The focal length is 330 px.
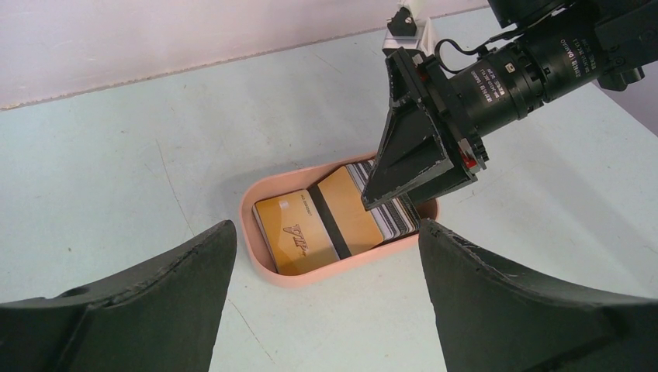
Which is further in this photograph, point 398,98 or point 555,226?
point 555,226

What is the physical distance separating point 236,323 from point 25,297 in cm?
17.1

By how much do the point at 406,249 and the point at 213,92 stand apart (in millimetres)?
297

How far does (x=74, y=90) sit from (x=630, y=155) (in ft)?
2.44

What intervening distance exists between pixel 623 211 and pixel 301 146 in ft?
1.38

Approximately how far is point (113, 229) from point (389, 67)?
287 mm

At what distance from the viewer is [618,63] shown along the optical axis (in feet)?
0.66

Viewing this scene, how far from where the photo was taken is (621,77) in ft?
0.68

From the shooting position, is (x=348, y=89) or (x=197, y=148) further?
(x=348, y=89)

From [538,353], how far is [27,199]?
0.41 metres

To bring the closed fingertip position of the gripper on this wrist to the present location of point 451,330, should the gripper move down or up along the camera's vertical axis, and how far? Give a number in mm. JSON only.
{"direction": "down", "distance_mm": 30}

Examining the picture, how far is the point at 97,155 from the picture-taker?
0.34 meters

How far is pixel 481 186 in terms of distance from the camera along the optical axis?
1.337 ft

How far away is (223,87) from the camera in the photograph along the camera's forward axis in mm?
419

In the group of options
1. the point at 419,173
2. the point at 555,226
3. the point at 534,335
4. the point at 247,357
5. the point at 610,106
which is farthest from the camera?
the point at 610,106

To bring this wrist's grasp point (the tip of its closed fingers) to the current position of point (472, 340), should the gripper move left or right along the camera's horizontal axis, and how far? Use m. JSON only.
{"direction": "right", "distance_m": 0.042}

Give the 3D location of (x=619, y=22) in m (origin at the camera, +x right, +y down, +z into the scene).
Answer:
(0.165, -0.094, 0.189)

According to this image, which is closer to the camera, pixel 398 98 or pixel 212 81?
pixel 398 98

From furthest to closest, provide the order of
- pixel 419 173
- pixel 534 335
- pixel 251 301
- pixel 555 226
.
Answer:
pixel 555 226, pixel 251 301, pixel 419 173, pixel 534 335

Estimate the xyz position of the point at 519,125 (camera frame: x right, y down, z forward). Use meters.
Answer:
(0.272, -0.090, 0.477)

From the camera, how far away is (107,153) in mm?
348

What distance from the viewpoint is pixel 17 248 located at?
0.944ft

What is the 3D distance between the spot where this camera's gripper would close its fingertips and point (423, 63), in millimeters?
152

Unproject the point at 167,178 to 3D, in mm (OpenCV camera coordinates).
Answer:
(-170, -9, 345)

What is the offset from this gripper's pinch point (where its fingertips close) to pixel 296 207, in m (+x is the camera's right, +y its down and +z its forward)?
(-0.032, 0.002, 0.184)

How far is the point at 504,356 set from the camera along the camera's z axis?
0.252ft

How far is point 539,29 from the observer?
21.8 cm
